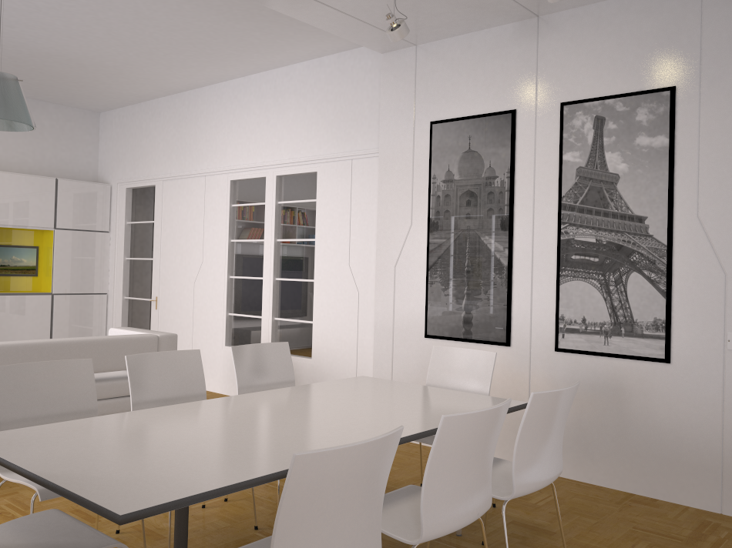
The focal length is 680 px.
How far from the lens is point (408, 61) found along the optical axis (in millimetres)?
5758

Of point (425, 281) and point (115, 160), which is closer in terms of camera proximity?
point (425, 281)

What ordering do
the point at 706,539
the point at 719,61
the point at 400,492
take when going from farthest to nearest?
1. the point at 719,61
2. the point at 706,539
3. the point at 400,492

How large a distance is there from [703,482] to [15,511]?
4071mm

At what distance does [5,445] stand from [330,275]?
412 cm

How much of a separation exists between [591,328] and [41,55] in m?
5.90

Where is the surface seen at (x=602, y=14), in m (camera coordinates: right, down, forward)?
(1.63, -1.80, 4.66)

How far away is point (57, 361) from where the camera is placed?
3.44 metres

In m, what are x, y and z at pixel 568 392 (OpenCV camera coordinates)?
(0.90, 0.53, 3.06)

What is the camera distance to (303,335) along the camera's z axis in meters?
6.84

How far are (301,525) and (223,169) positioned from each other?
20.1 feet

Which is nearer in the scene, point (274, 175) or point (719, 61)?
point (719, 61)

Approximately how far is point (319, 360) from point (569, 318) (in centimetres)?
269

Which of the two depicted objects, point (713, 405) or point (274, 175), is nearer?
point (713, 405)

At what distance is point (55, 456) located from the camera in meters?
2.47

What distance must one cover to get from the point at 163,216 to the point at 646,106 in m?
5.90

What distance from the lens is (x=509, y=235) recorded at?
5.10 meters

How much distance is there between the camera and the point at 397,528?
2.57 metres

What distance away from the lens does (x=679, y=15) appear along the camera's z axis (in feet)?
14.2

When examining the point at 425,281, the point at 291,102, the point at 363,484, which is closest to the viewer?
the point at 363,484

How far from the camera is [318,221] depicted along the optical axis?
6667mm

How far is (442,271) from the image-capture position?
18.0 feet

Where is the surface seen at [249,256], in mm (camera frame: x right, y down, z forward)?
(-1264, -189, 7414)
